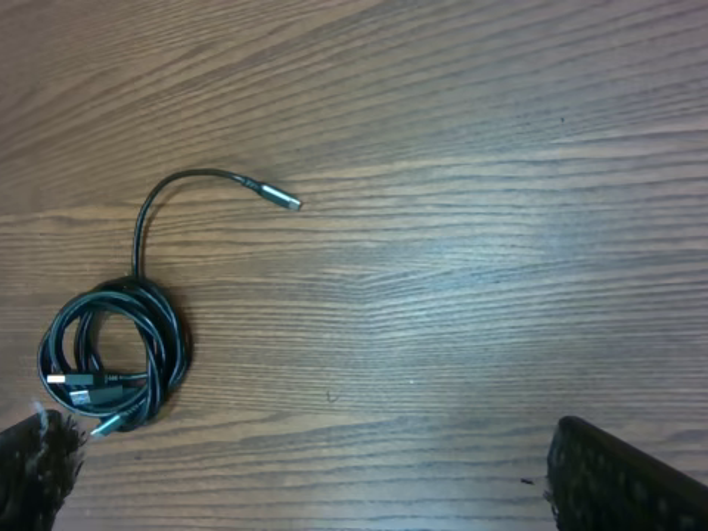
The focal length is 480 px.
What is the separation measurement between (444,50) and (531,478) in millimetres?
270

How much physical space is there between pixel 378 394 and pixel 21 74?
0.44 metres

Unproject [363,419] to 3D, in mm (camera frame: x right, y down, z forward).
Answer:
(6, 99, 308)

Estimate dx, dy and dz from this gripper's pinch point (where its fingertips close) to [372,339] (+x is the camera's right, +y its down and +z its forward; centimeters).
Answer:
(1.9, 1.4, 21.7)

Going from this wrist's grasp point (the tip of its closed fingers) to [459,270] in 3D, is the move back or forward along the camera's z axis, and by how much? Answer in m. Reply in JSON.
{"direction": "forward", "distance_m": 0.207}

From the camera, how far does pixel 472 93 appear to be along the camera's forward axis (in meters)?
0.31

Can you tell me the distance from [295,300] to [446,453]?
0.446 feet

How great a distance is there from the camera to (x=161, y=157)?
37.2cm

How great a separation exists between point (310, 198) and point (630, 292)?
0.665ft

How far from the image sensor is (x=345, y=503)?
1.003ft

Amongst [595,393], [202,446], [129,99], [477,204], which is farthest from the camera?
[129,99]

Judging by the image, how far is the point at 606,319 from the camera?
0.28 meters

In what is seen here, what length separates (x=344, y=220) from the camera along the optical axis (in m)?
0.33

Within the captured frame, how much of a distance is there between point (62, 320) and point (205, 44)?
24.0cm

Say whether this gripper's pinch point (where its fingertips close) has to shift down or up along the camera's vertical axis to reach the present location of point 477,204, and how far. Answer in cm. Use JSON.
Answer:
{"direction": "up", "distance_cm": 7.3}

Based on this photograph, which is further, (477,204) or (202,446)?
(202,446)

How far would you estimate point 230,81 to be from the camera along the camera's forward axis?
362 millimetres

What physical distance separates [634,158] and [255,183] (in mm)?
238

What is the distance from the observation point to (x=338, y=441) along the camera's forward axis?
0.31 metres

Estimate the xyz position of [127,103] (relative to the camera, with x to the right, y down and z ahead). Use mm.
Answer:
(-191, -136, 387)

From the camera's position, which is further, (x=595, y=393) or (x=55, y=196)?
(x=55, y=196)

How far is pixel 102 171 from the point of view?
1.268 feet

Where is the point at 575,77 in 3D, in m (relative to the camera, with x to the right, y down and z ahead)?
(0.133, -0.113, 0.296)

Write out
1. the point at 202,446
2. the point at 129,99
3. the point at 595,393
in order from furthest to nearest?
1. the point at 129,99
2. the point at 202,446
3. the point at 595,393

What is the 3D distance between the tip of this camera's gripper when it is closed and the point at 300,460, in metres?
0.24

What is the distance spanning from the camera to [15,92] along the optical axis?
1.397 ft

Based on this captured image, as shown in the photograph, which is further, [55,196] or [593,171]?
[55,196]
